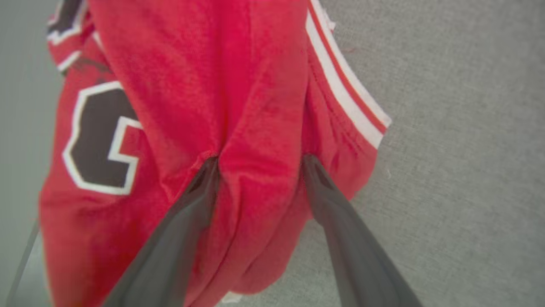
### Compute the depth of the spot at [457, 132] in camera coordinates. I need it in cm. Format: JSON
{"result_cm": 13.4}

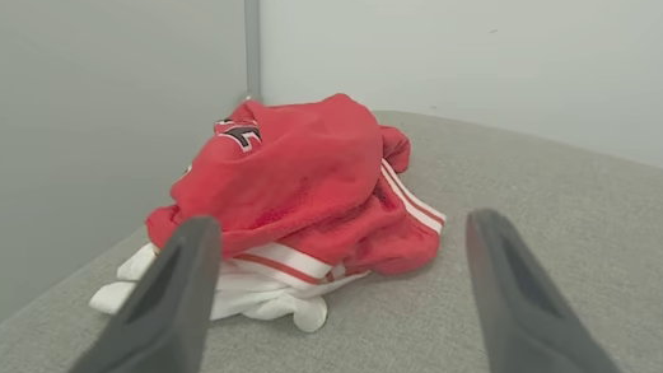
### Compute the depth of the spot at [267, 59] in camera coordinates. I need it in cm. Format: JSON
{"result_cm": 94.0}

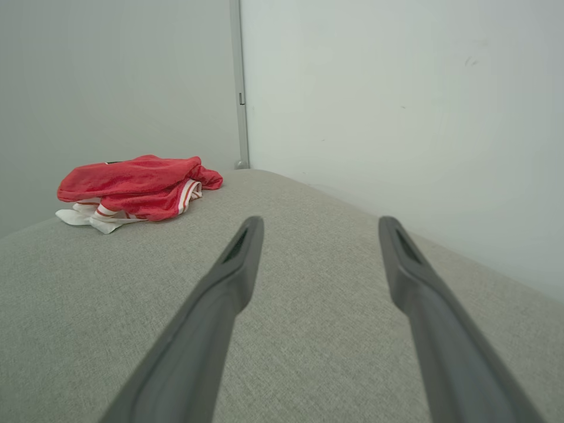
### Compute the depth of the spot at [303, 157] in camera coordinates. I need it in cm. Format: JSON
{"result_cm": 83.2}

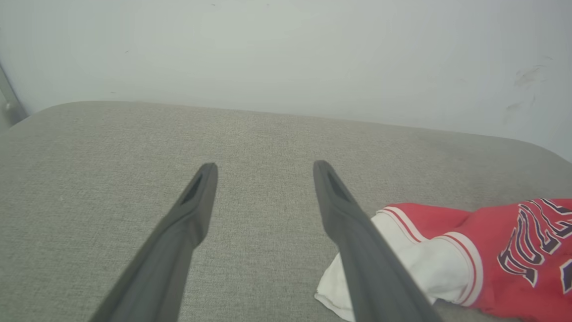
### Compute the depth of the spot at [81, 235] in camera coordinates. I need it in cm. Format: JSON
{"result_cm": 21.8}

